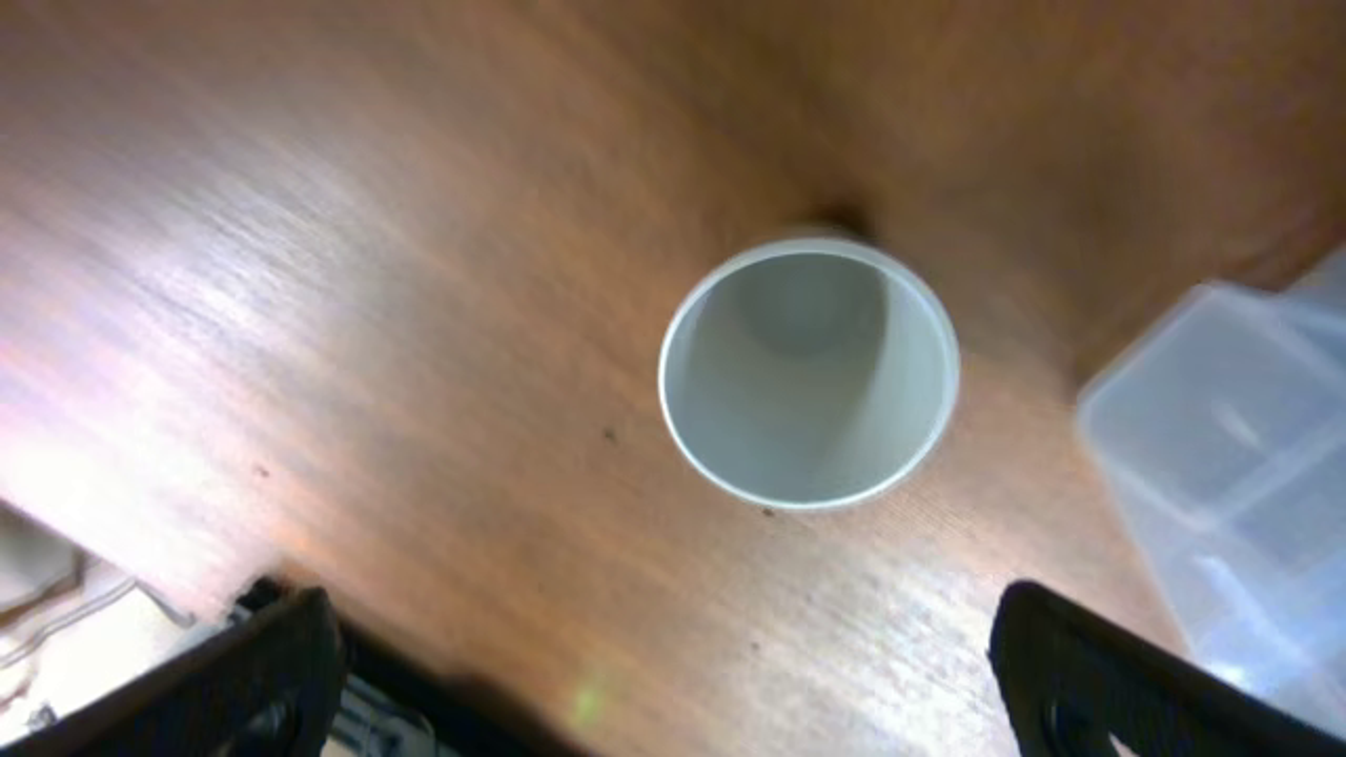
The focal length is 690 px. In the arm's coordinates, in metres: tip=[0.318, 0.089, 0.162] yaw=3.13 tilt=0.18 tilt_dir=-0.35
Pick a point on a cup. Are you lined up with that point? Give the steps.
Cup: pixel (810, 343)
Spot straight below the gripper: (752, 298)
Offset right in the image ≈ 0.022 m
Offset up in the image ≈ -0.016 m
Image right, in the arm's axes = (cos(yaw), sin(yaw)) = (cos(3.13), sin(3.13)) = (-1.000, 0.012)
Image up, in the arm's axes = (-sin(yaw), cos(yaw)) = (-0.012, -1.000)
Move = offset right × image right + offset up × image up = 0.022 × (-1.000, 0.012) + (-0.016) × (-0.012, -1.000) = (-0.022, 0.016) m
Target = tip + move = (0.318, 0.089) + (-0.022, 0.016) = (0.296, 0.105) m
Distance to move = √((-0.022)² + 0.016²) = 0.027 m
Lined up (within 0.02 m)? 0.027 ≥ 0.02, so no
